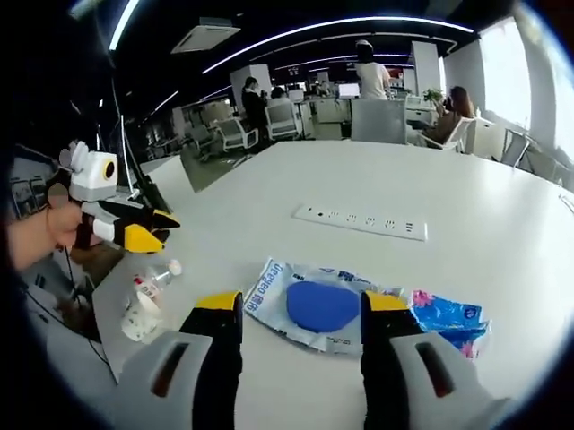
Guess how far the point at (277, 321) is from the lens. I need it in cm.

22.6 cm

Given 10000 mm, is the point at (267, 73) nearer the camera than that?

yes

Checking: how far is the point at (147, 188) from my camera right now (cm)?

55.2 cm

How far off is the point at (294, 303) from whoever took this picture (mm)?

242 mm

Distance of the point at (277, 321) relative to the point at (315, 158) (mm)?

625 mm

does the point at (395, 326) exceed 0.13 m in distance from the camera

no

